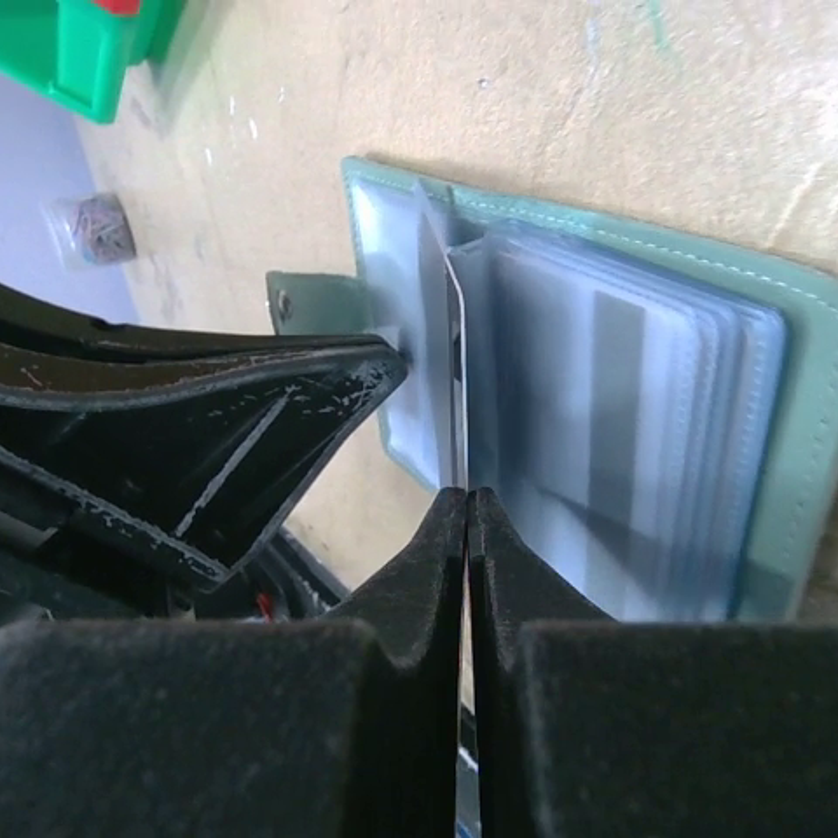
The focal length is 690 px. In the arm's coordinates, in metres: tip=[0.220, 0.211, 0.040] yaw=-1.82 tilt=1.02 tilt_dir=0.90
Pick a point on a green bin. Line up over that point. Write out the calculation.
Green bin: at (70, 51)
Going straight down, the gripper lands at: (533, 474)
Offset right in the image ~ -0.282 m
Offset up in the image ~ 0.082 m
Image right, in the arm's axes = (cos(yaw), sin(yaw)) = (cos(-1.82), sin(-1.82)) = (-0.247, -0.969)
Image up, in the arm's axes = (-sin(yaw), cos(yaw)) = (0.969, -0.247)
Move = offset right * image right + offset up * image up = -0.282 * (-0.247, -0.969) + 0.082 * (0.969, -0.247) = (0.149, 0.253) m
Goal = tip + move = (0.220, 0.211) + (0.149, 0.253) = (0.369, 0.464) m
Length of the move = sqrt(0.149**2 + 0.253**2) = 0.294 m
Lined up already (within 0.02 m)? 0.294 >= 0.02, so no
